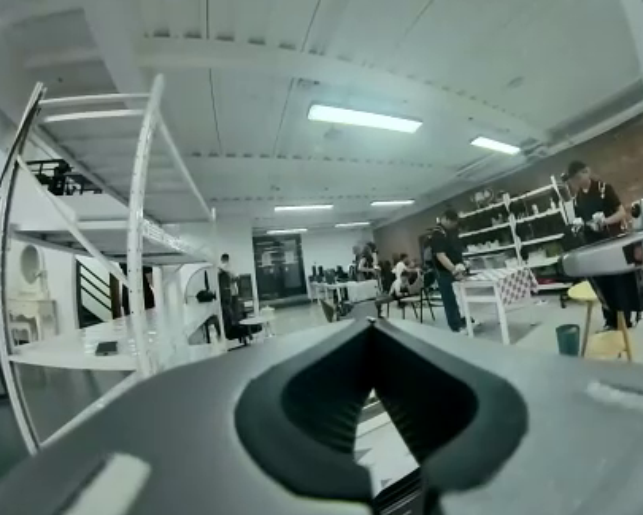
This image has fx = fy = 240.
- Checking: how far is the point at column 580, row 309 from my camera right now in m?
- 2.09m.
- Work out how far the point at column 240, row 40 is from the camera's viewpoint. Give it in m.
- Looks like 1.31m.
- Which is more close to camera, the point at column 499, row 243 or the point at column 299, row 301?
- The point at column 499, row 243 is in front.
